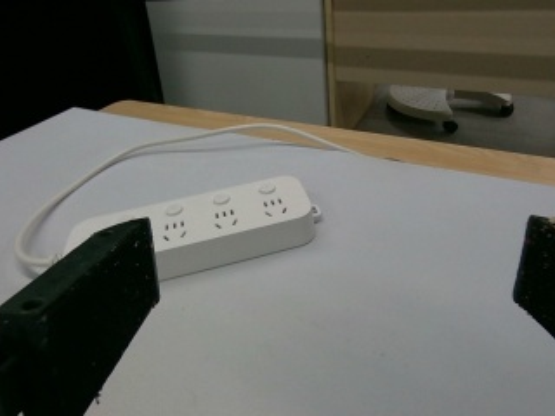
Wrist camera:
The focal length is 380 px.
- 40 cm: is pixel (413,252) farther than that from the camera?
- No
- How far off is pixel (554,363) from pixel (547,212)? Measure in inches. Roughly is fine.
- ~6 in
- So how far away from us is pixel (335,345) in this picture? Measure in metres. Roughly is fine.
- ~0.24 m
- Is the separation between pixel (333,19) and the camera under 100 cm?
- No
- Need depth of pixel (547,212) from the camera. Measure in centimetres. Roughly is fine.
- ~32 cm
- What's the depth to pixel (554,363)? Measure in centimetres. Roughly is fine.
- ~21 cm
